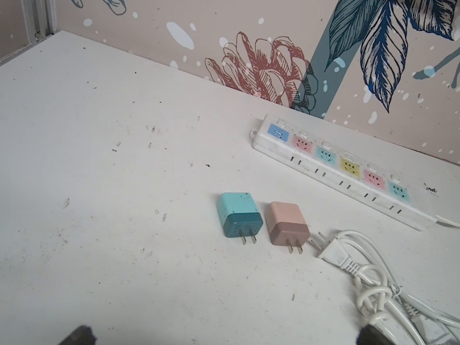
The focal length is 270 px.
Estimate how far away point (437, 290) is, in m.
0.347
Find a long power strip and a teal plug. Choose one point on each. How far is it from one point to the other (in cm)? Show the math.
Long power strip: pixel (363, 180), depth ≈ 41.6 cm
Teal plug: pixel (241, 220), depth ≈ 29.1 cm
Difference across the image ≈ 20.3 cm
Depth difference = 41.6 − 29.1 = 12.5 cm
Total distance = √(difference across the image² + depth difference²) = √(20.3² + 12.5²) = 23.8 cm
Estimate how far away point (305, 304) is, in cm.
27.6
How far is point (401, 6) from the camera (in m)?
0.507
